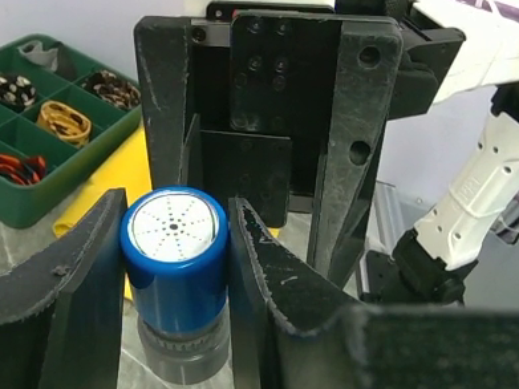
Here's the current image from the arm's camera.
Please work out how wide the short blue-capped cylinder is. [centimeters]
1.8 centimetres
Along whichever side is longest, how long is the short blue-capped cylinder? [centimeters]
3.7 centimetres
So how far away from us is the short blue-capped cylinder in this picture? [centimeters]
12.4 centimetres
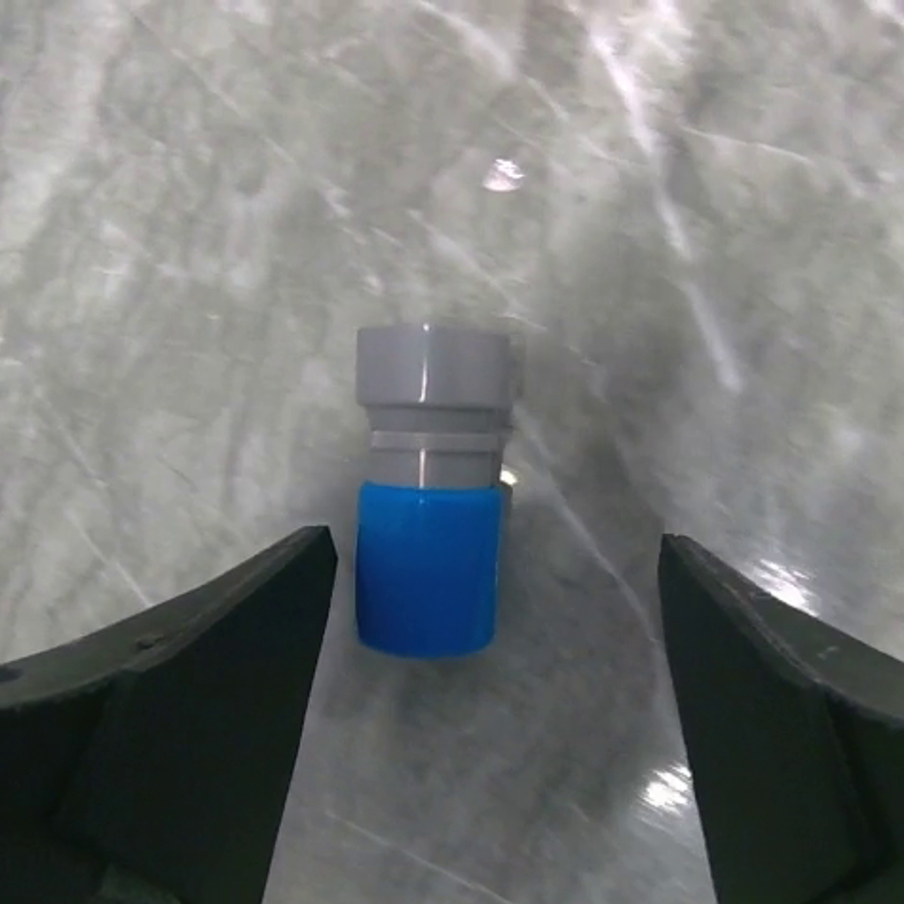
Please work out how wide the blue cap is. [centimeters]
2.6 centimetres
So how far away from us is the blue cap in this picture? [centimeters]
13.5 centimetres
